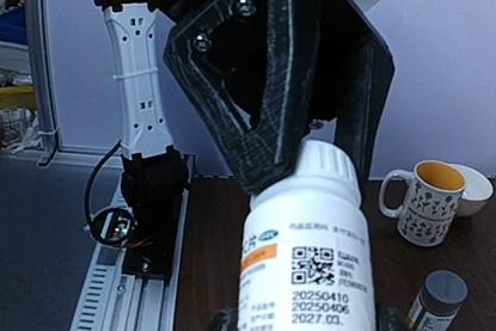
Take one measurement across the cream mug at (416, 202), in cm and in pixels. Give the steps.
Actual size ≈ 13.3 cm
Edge pixels: (402, 236), (434, 161)
Size in pixels = √((434 − 402)² + (236 − 161)²) = 82 px
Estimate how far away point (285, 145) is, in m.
0.10
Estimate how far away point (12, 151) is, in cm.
67.0
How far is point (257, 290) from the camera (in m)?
0.08
